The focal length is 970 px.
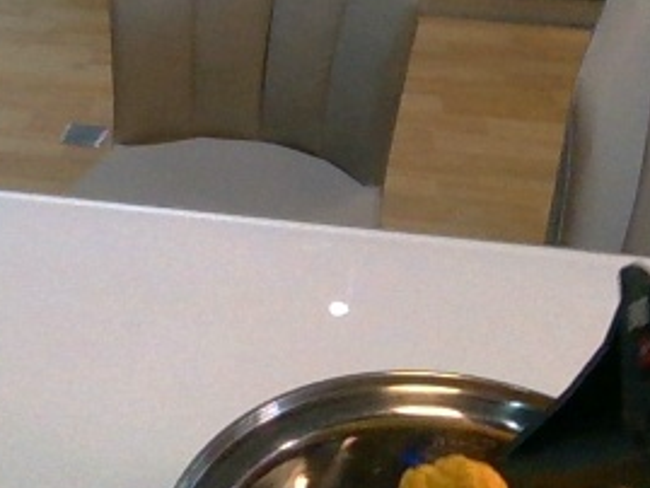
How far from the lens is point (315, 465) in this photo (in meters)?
0.415

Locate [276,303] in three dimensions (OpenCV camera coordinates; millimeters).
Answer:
(-38, 44, 728)

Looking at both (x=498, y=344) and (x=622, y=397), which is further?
(x=498, y=344)

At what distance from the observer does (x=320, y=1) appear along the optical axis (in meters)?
1.421

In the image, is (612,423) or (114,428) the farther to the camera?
(114,428)

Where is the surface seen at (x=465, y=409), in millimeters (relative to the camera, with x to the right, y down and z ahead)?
(59, 71, 429)

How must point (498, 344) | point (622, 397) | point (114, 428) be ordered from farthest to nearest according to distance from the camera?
point (498, 344) → point (114, 428) → point (622, 397)

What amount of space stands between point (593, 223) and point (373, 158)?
39.6 centimetres

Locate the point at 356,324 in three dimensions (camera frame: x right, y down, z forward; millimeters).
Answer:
(21, 59, 714)

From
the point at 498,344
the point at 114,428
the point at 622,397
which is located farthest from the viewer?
the point at 498,344

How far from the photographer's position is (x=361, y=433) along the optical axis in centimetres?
42.0

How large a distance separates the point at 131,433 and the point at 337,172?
0.960 metres

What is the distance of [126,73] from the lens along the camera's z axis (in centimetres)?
148.0

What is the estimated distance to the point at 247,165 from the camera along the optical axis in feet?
4.969

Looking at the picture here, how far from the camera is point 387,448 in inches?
16.85

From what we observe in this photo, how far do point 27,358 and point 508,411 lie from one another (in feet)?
1.159

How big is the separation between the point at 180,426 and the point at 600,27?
776 millimetres

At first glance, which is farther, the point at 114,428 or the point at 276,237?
the point at 276,237

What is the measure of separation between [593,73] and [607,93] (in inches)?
1.08

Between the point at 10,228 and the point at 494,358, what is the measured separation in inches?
15.62

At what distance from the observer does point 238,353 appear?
0.669m

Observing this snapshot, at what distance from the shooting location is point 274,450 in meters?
0.401

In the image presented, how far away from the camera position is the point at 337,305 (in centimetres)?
73.2
